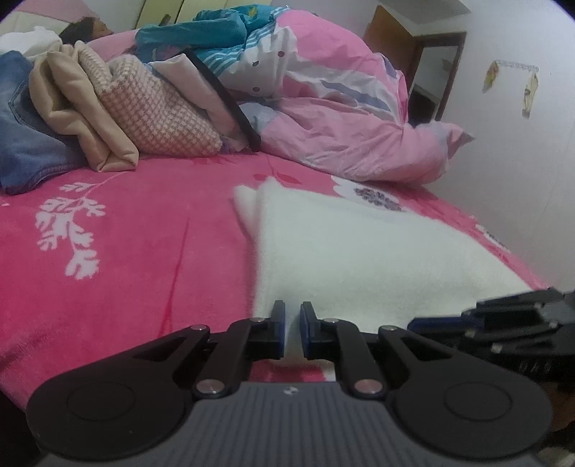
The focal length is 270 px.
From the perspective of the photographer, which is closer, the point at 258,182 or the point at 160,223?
the point at 160,223

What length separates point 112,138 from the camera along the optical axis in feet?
0.95

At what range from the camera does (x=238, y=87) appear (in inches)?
26.84

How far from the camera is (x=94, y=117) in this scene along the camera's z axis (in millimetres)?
252

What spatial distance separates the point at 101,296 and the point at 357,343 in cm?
14.5

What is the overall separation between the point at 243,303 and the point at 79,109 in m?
0.33

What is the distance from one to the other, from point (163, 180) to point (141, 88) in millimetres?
160

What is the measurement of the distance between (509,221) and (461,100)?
118.9 cm

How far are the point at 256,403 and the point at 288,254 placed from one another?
142mm

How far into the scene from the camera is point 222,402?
49mm

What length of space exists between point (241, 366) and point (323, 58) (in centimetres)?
86.3

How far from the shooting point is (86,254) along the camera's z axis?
15.0 cm

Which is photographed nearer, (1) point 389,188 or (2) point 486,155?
(1) point 389,188

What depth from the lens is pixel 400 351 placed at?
0.07 meters

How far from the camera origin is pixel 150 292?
150 millimetres

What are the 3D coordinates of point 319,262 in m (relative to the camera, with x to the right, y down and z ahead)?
(0.022, 0.014, 0.191)

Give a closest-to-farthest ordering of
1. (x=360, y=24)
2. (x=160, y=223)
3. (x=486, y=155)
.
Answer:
(x=160, y=223) < (x=486, y=155) < (x=360, y=24)

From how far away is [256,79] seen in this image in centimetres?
66.3

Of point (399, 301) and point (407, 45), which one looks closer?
point (399, 301)

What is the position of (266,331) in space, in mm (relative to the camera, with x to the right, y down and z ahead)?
(-9, 36, 103)

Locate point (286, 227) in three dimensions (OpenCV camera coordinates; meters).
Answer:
(-0.002, -0.013, 0.216)

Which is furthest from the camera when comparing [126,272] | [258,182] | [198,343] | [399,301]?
[258,182]

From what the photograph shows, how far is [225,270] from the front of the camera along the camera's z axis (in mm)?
197
